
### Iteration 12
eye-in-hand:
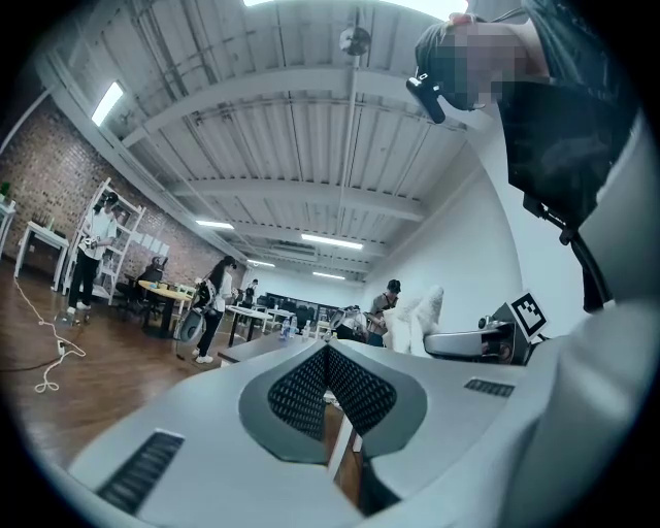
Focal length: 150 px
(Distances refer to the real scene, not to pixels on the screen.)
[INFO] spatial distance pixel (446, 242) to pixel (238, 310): 347 cm
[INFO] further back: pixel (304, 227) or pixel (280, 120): Pixel (304, 227)

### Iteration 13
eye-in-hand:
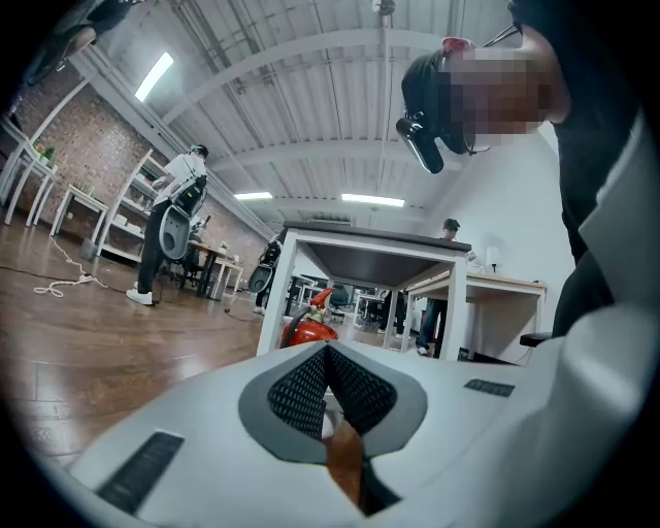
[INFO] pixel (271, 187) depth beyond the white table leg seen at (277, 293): 317 cm
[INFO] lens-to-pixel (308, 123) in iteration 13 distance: 203 cm
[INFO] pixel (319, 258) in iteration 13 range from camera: 110 cm

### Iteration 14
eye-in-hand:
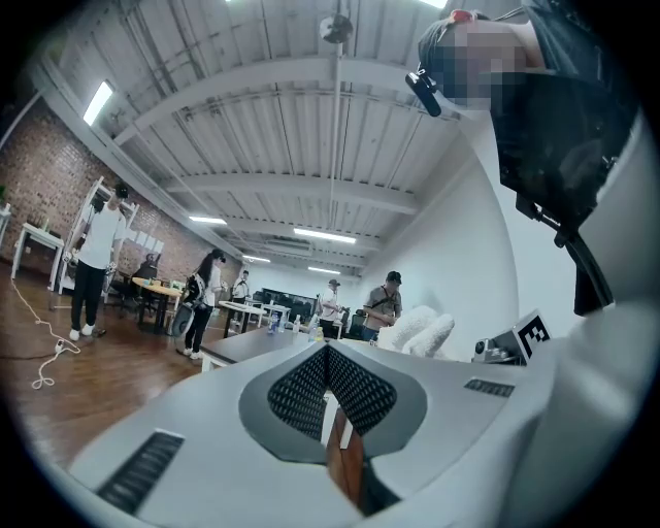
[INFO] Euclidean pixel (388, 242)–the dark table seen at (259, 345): 336 cm
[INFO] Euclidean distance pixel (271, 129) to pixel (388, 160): 155 cm
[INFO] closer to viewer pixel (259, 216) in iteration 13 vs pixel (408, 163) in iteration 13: Pixel (408, 163) in iteration 13
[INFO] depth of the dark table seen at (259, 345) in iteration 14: 99 cm
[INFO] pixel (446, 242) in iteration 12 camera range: 182 cm
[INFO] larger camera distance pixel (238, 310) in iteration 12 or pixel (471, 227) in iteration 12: Pixel (238, 310) in iteration 12
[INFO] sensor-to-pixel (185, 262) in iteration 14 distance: 364 cm
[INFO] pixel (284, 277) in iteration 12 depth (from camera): 483 cm
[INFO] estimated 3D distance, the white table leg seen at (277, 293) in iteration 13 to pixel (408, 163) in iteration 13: 309 cm
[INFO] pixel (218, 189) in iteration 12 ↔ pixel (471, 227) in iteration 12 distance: 384 cm
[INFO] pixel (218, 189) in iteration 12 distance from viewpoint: 236 cm
